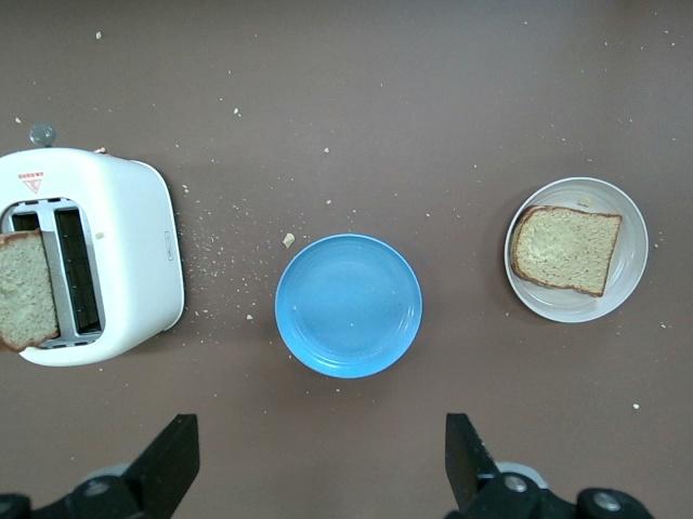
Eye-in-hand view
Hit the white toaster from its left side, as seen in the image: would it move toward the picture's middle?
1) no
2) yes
2
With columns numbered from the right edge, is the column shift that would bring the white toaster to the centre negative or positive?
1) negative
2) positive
1
